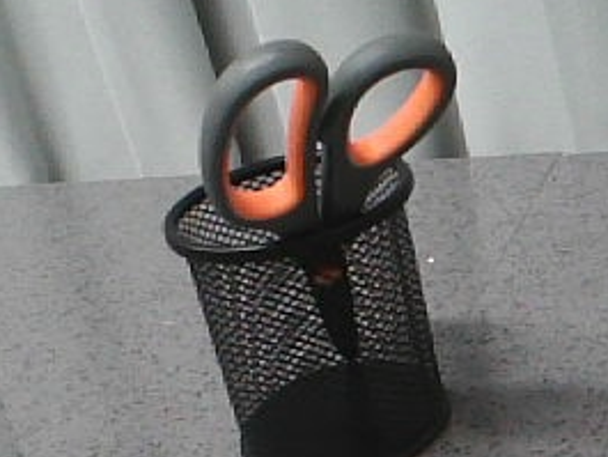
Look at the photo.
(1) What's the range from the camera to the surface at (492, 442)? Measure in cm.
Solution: 39.7
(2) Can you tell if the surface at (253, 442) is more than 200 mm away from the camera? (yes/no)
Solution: yes
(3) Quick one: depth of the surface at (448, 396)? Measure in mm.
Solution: 434
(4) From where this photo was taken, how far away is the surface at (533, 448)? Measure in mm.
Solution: 388
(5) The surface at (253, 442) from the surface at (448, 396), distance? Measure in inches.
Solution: 3.2
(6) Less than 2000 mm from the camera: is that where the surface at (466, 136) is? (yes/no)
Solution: yes
